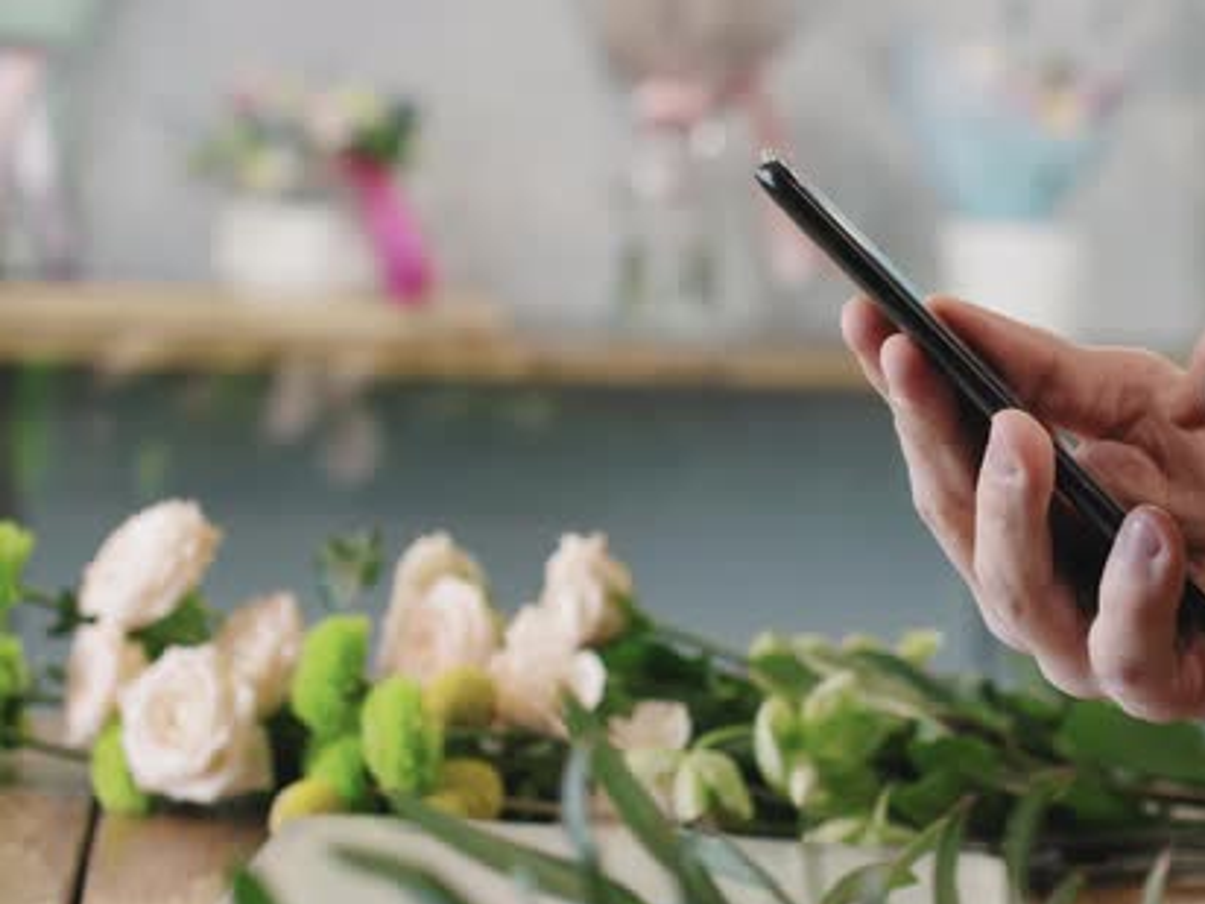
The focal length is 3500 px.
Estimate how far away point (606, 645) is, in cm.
108.8
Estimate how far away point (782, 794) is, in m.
1.036
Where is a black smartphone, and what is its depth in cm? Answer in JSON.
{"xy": [978, 390], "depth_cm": 93.6}
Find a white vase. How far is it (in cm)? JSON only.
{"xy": [291, 250], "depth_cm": 233.8}
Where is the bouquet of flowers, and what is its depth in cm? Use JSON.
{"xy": [326, 162], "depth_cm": 233.4}
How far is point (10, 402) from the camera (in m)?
2.315
